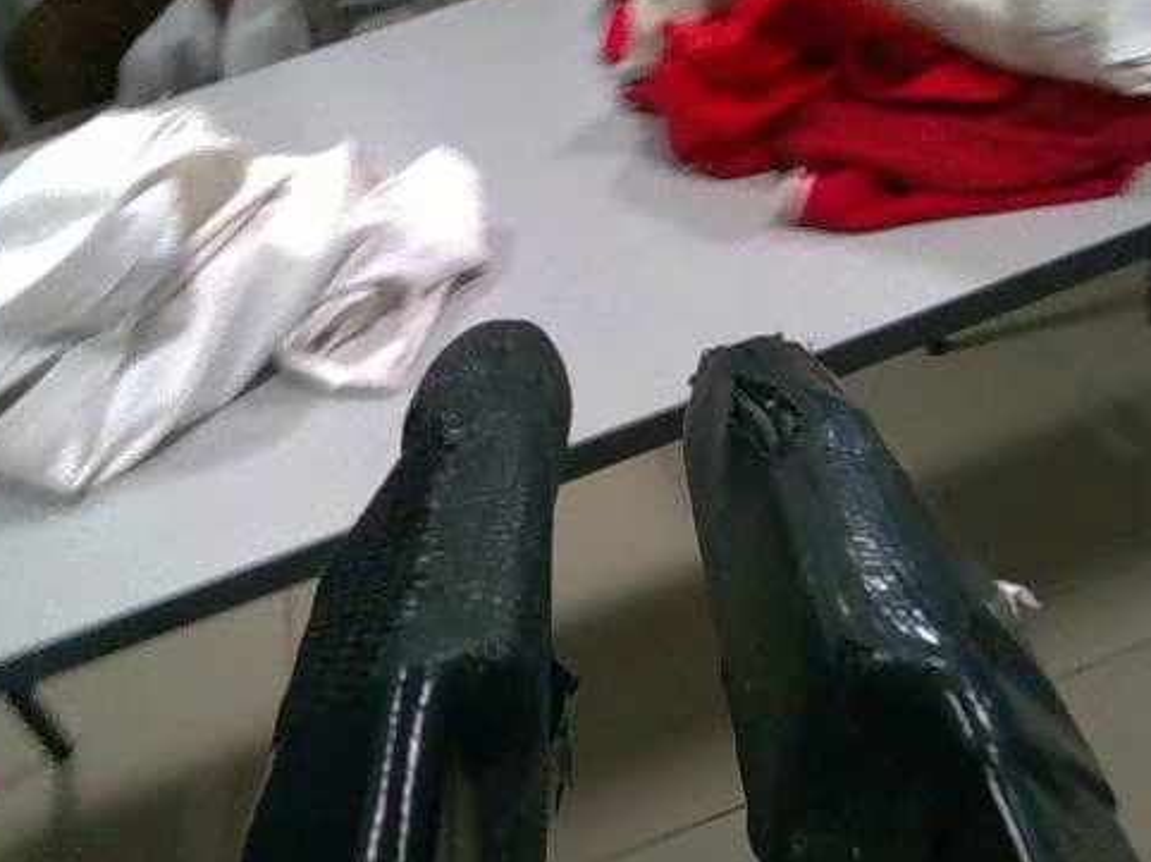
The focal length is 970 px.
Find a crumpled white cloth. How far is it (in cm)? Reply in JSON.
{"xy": [134, 294], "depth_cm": 38.1}
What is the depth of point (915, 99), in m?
0.418
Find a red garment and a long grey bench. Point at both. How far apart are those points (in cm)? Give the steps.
Red garment: at (899, 106), depth: about 42.5 cm
Long grey bench: at (567, 249), depth: about 44.0 cm
Difference across the image: about 15.9 cm
Depth difference = 44.0 - 42.5 = 1.5 cm
Straight-line distance = sqrt(difference across the image^2 + depth difference^2) = sqrt(15.9^2 + 1.5^2) = 16.0 cm
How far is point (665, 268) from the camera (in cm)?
40.3
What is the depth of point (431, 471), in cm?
6.9
